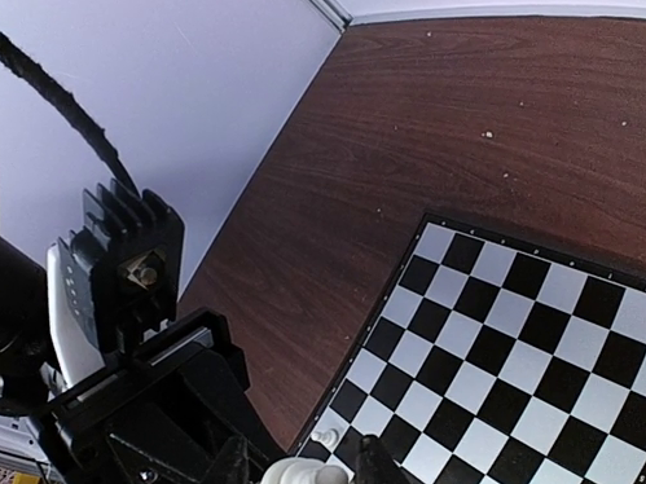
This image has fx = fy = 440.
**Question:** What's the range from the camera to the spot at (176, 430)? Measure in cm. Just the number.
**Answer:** 13.9

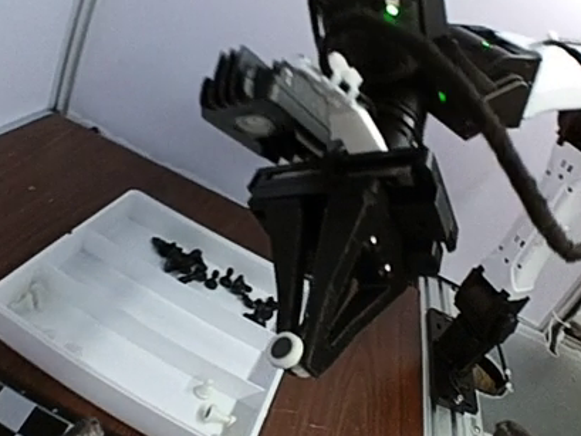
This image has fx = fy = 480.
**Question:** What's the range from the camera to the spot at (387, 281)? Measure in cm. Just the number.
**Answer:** 22.8

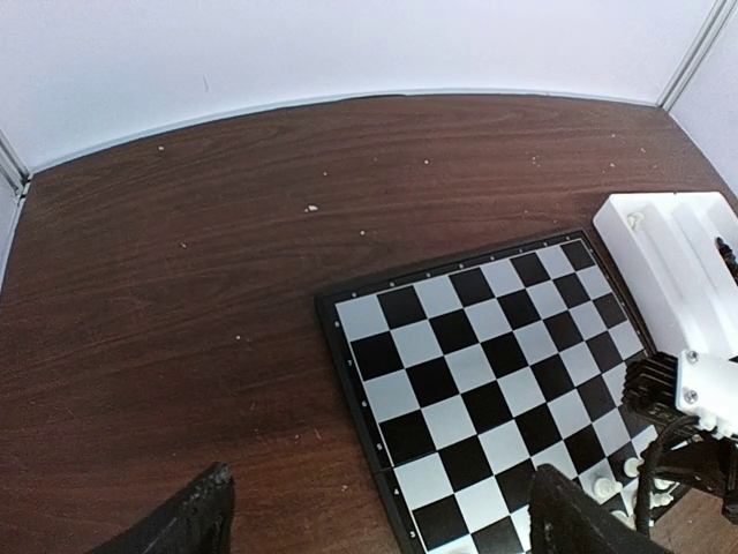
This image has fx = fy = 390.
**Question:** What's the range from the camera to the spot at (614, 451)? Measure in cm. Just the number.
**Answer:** 25.3

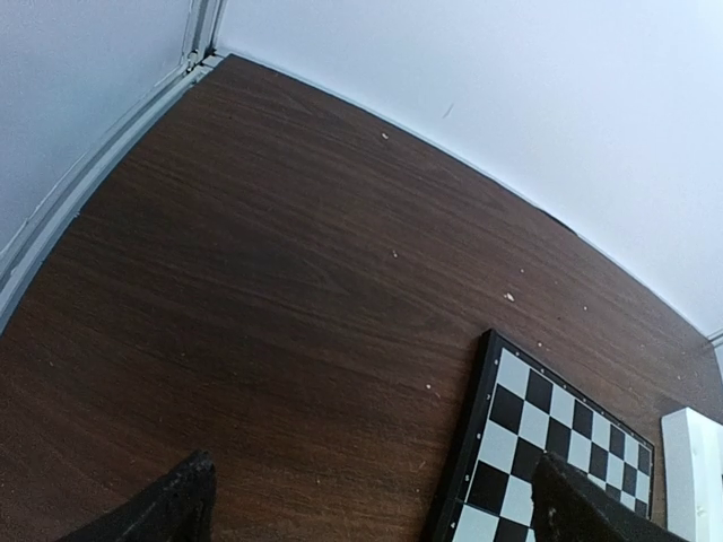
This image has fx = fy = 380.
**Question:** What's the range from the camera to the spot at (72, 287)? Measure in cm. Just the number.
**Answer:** 18.3

